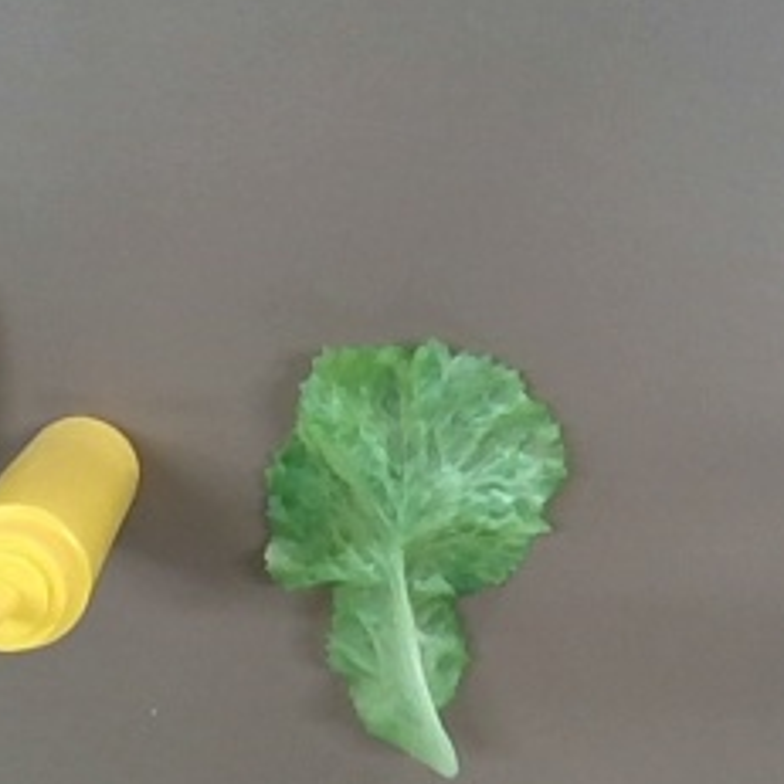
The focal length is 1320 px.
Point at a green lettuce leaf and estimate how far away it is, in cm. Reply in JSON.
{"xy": [415, 480], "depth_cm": 52.0}
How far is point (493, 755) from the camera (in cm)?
56.1
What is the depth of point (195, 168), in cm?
51.7
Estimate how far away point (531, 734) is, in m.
0.558
